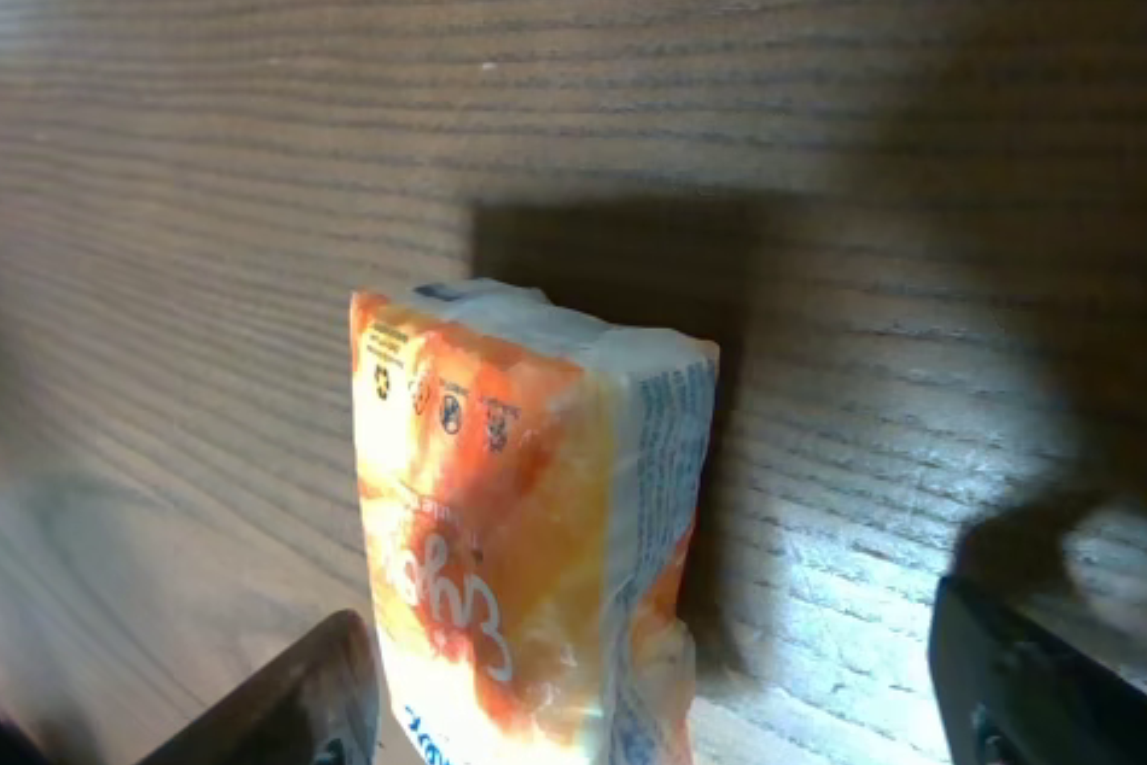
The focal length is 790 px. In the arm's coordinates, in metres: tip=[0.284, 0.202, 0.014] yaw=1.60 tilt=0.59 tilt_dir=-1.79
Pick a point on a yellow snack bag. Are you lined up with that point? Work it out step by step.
Yellow snack bag: at (532, 409)
Spot straight below the gripper: (628, 665)
Offset right in the image ≈ -0.007 m
Offset up in the image ≈ 0.034 m
Image right, in the arm's axes = (cos(yaw), sin(yaw)) = (cos(1.60), sin(1.60)) = (-0.029, 1.000)
Image up, in the arm's axes = (-sin(yaw), cos(yaw)) = (-1.000, -0.029)
Move = offset right * image right + offset up * image up = -0.007 * (-0.029, 1.000) + 0.034 * (-1.000, -0.029) = (-0.034, -0.008) m
New position = tip + move = (0.284, 0.202) + (-0.034, -0.008) = (0.250, 0.194) m
Distance to move = sqrt((-0.034)^2 + (-0.008)^2) = 0.035 m
Lined up (within 0.02 m)? 0.035 >= 0.02, so no
